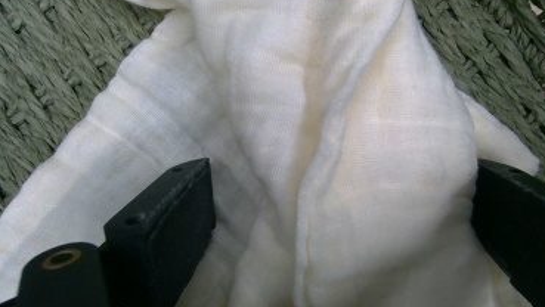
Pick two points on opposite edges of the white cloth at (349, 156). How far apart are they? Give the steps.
Physical span: about 15.2 cm
Opposite edges: (52, 156), (533, 156)
Span in pixels = 533 - 52 = 481 px
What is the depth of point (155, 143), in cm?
10.6
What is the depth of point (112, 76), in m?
0.108
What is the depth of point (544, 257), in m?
0.068
